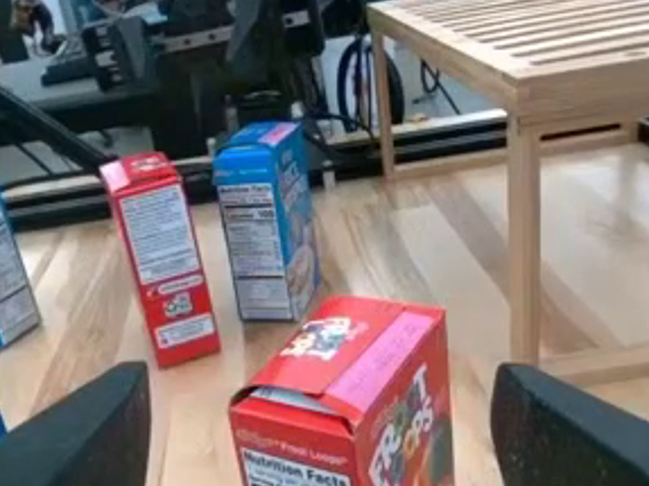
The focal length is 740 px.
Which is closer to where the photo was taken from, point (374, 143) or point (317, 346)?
point (317, 346)

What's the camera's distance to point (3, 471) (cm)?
7

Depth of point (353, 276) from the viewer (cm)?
53

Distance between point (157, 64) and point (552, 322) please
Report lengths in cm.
34

